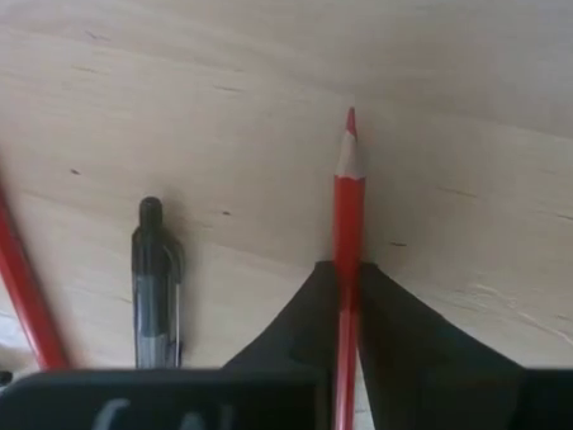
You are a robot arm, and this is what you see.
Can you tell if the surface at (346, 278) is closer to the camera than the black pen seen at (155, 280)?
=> yes
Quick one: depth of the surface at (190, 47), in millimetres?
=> ~103 millimetres
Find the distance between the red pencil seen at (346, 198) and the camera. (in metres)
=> ~0.102 metres
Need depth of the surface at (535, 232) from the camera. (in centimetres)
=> ~9.5 centimetres
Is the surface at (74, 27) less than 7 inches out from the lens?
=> yes
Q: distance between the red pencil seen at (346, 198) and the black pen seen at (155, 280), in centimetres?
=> ~5.9 centimetres
